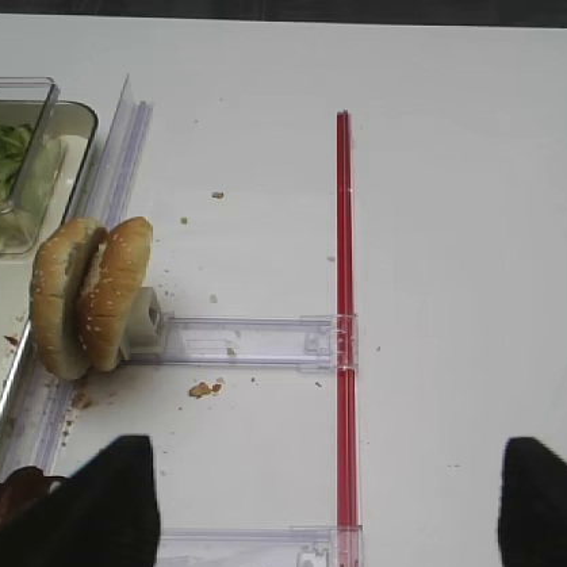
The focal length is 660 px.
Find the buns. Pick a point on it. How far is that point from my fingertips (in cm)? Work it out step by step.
Where the fingertips would meet: pixel (328, 487), depth ~ 11.9 cm
Buns: pixel (91, 297), depth ~ 33.6 cm
Forward = object depth - fingertip depth = 33.6 - 11.9 = 21.7 cm
Right of the fingertips ~ -12.1 cm
Down from the fingertips ~ -3.7 cm
Straight-line distance = sqrt(forward**2 + right**2 + down**2) = sqrt(21.7**2 + (-12.1)**2 + (-3.7)**2) = 25.1 cm
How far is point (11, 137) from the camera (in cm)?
47.5
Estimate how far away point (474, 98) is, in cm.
56.6
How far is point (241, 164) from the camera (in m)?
0.51
